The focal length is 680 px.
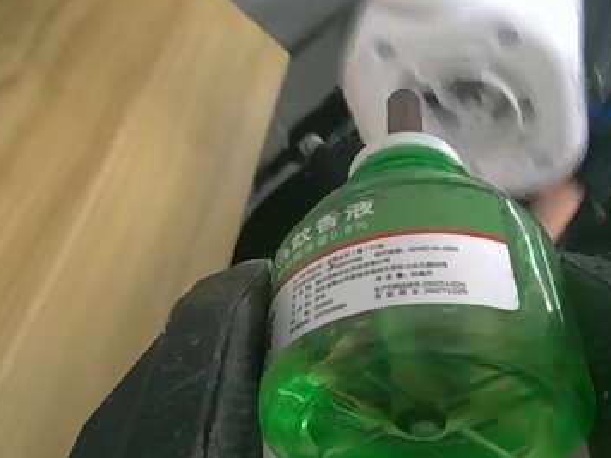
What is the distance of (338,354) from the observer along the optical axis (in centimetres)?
7.5

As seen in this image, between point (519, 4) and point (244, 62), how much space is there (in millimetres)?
465

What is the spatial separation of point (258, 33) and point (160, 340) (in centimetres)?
56.9

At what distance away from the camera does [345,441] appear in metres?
0.088

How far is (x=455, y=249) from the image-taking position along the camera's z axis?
3.05 inches

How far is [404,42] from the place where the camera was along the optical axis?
138 mm

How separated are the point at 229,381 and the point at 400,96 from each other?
80 millimetres

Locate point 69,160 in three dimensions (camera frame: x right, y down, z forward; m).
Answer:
(-0.135, -0.039, 0.399)

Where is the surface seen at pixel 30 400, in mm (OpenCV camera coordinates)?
(-125, 78, 319)

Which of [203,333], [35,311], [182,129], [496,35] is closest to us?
[203,333]

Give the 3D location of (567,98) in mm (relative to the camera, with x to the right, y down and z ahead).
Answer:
(53, -26, 133)

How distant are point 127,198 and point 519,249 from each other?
1.184 feet

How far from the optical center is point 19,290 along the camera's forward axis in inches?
13.45

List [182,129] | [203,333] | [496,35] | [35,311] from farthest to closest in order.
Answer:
[182,129] → [35,311] → [496,35] → [203,333]

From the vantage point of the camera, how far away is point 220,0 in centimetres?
59.2

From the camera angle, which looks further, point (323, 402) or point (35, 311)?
point (35, 311)

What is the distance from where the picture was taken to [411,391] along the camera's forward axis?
78 mm

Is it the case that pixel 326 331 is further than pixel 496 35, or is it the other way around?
pixel 496 35

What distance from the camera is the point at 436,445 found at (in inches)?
3.40

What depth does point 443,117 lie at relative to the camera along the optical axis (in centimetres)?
14.7

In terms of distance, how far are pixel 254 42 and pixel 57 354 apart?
1.154 ft

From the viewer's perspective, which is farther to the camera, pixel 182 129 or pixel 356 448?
pixel 182 129

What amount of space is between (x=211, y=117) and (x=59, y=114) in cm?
12.5
